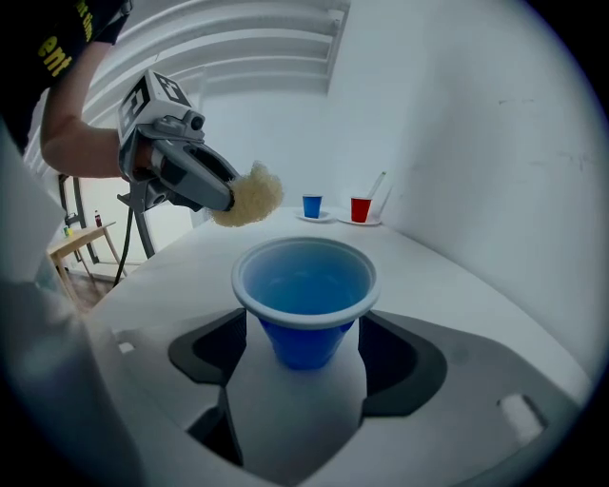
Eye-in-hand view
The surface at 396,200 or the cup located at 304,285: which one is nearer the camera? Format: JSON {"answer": "cup located at 304,285"}
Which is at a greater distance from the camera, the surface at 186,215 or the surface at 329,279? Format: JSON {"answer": "surface at 186,215"}
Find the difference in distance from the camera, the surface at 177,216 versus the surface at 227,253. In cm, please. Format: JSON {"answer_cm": 76.4}
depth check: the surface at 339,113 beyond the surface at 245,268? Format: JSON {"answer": true}
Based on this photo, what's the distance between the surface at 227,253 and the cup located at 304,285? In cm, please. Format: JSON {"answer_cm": 22.0}
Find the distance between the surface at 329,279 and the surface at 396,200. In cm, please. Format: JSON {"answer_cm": 41.4}
